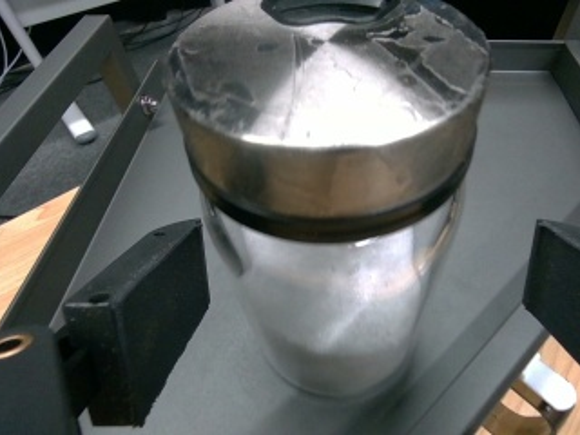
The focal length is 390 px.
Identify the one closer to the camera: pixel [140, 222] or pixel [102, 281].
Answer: pixel [102, 281]
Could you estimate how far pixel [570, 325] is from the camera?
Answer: 80 mm
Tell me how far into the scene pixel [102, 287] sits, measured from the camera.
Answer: 70 mm
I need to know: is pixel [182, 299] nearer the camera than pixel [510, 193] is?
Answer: yes
